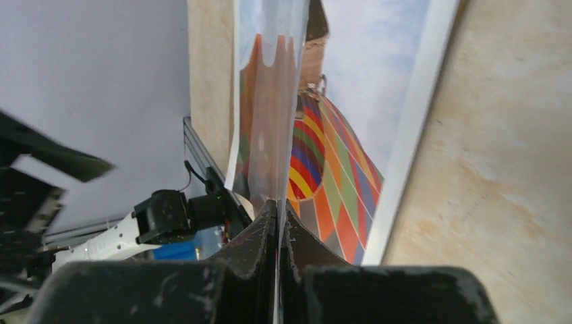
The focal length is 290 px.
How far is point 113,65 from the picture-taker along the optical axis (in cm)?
60.3

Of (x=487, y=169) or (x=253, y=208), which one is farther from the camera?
(x=253, y=208)

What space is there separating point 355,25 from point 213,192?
0.434 meters

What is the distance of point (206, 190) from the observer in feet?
1.994

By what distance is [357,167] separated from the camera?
0.235 meters

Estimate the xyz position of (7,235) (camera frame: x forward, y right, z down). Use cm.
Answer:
(23.2, -22.5, 5.7)

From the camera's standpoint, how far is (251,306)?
1.93 inches

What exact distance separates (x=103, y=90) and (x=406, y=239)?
663 millimetres

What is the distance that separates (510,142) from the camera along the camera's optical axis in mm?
145

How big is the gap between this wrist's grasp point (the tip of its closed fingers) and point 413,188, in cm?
10.4

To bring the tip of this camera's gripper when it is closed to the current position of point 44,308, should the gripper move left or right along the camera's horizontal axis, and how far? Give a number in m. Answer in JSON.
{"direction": "left", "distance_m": 0.021}

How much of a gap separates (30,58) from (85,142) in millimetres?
191

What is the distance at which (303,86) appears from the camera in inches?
11.04

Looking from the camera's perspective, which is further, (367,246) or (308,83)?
(308,83)

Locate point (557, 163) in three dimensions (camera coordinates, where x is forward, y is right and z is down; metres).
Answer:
(0.131, 0.123, 0.000)

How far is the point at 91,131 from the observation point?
65.0 cm

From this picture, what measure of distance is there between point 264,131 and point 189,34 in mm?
366

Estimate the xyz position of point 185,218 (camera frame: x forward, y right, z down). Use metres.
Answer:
(0.486, -0.169, 0.091)

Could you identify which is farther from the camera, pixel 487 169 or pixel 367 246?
pixel 367 246

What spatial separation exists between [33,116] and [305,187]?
608mm

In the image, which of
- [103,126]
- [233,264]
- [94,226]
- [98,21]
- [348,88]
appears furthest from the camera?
[94,226]

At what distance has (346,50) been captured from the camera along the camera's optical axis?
22.4 centimetres

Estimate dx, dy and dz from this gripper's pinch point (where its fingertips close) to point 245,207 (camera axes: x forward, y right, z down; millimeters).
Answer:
(339, -65, 52)

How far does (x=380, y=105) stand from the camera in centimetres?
20.6

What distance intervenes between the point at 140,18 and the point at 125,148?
0.987 ft

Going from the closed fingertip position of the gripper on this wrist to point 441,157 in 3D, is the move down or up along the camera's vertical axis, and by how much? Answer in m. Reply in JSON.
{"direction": "up", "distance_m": 0.024}

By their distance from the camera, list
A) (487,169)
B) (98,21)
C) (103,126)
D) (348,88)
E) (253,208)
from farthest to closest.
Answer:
(103,126), (98,21), (253,208), (348,88), (487,169)
